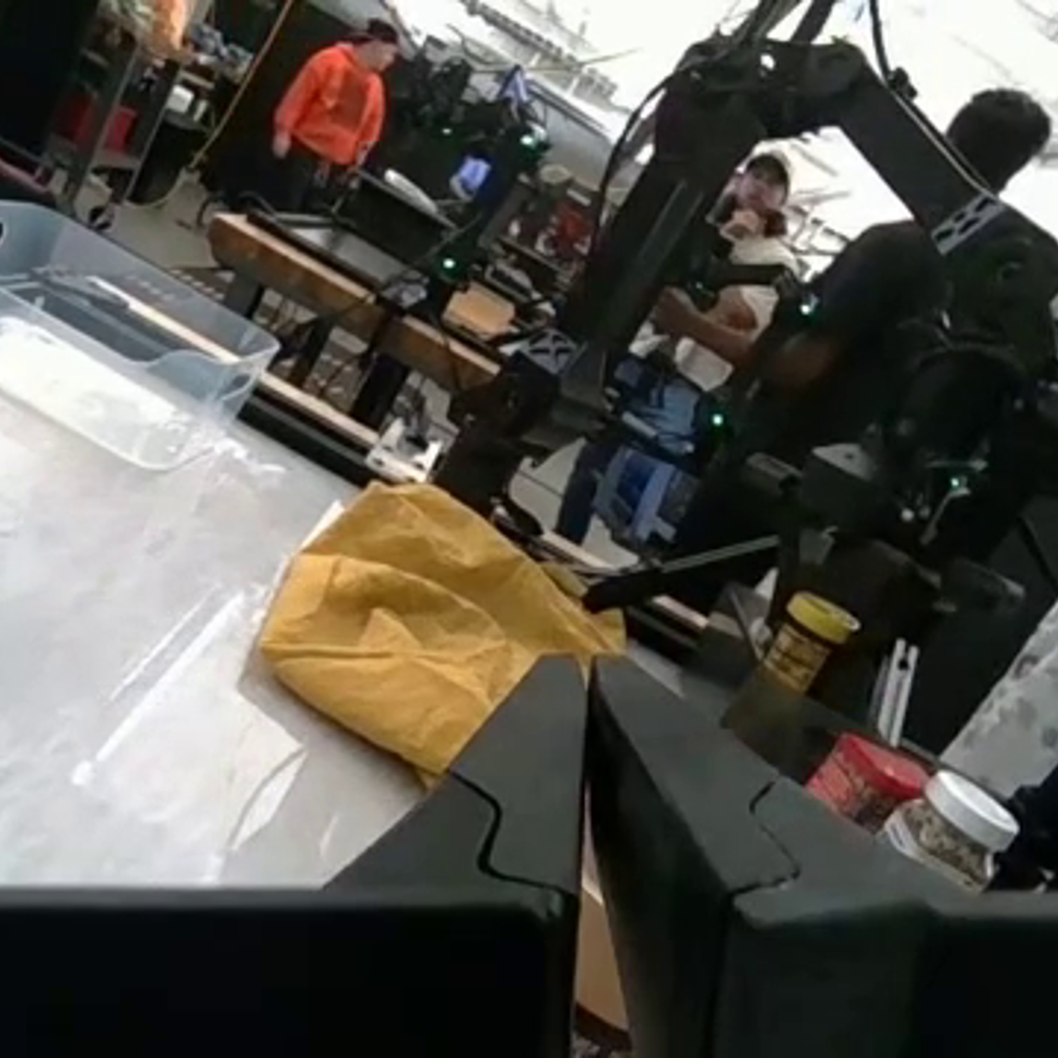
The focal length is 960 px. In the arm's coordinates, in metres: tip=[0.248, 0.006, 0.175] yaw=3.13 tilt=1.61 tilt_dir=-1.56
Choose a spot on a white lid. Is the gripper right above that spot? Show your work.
White lid: at (962, 803)
Going straight down, the gripper lands: below the image
Error right in the image ≈ 0.291 m
Error up in the image ≈ 0.308 m
Image right, in the arm's axes = (cos(yaw), sin(yaw)) = (cos(3.13), sin(3.13)) = (-1.000, 0.012)
Image up, in the arm's axes = (-sin(yaw), cos(yaw)) = (-0.012, -1.000)
Move = error right × image right + error up × image up = 0.291 × (-1.000, 0.012) + 0.308 × (-0.012, -1.000) = (-0.295, -0.305) m
New position = tip + move = (0.248, 0.006) + (-0.295, -0.305) = (-0.047, -0.299) m
Distance to move = √((-0.295)² + (-0.305)²) = 0.424 m
Lined up (within 0.02 m)? 0.424 ≥ 0.02, so no
